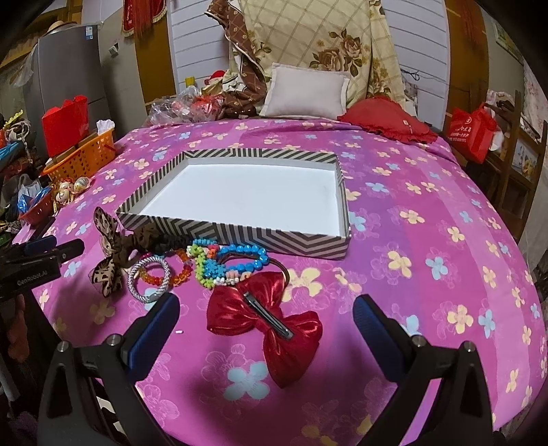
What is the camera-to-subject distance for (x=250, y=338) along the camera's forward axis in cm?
16.8

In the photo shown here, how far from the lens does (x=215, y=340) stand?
16.7 centimetres

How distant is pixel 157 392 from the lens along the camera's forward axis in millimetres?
126

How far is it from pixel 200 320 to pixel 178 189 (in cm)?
26.6

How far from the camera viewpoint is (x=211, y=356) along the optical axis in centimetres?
15.5

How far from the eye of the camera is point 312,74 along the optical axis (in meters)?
0.82

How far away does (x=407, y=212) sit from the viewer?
0.915 ft

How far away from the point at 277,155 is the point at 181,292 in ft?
0.98

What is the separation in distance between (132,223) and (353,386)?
1.100 ft

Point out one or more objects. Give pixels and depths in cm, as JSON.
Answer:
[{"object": "tray", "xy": [240, 237], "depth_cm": 23.0}, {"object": "glossy red satin bow", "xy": [265, 324], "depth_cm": 16.3}, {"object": "pale cushion", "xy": [305, 93], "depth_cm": 81.8}]

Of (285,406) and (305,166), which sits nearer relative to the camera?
(285,406)

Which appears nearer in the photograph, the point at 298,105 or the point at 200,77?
the point at 298,105

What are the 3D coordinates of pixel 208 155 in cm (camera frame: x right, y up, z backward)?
(-11.9, 16.8, -41.2)

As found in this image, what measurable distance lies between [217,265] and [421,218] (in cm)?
31.1

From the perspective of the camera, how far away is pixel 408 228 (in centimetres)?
25.3

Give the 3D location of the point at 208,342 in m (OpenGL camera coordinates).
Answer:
(-0.050, -0.096, -0.165)

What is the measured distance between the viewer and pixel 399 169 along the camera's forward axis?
1.287 ft

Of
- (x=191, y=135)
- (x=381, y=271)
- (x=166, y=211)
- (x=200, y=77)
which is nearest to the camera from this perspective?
(x=381, y=271)
